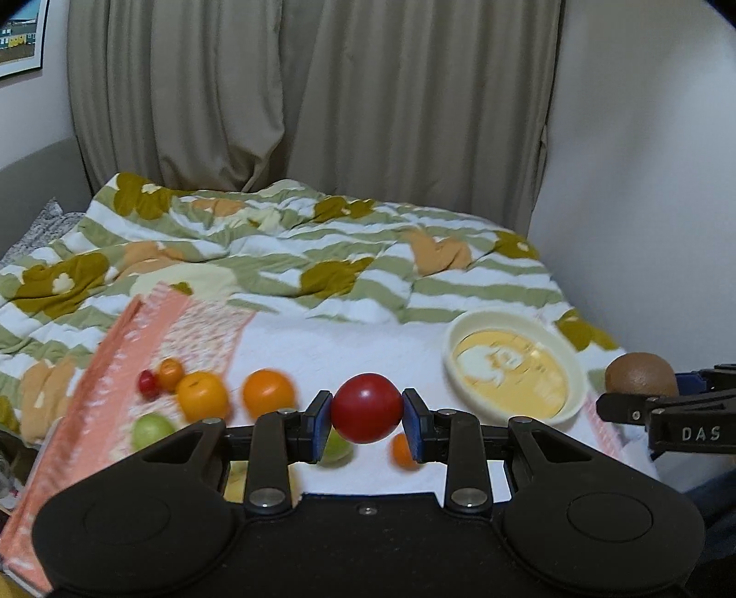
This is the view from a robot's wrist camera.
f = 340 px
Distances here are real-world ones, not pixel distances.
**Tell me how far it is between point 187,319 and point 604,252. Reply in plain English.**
roughly 113.5 cm

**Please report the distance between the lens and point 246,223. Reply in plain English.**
Somewhere near 99.9 cm.

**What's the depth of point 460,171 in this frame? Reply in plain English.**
Estimated at 138.6 cm.

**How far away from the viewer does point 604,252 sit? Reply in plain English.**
Looks like 90.5 cm.

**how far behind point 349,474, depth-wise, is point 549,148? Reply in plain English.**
By about 86.0 cm.

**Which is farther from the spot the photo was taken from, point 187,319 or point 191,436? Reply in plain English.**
Point 187,319.

